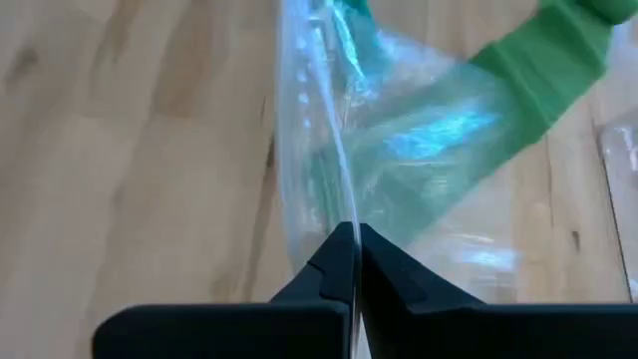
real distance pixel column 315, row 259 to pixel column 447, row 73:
28.5 cm
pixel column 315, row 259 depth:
7.7 cm
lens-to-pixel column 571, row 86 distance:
34.5 cm
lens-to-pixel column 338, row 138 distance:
25.6 cm
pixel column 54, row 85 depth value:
21.8 cm
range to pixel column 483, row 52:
31.8 cm
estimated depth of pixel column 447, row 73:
30.7 cm
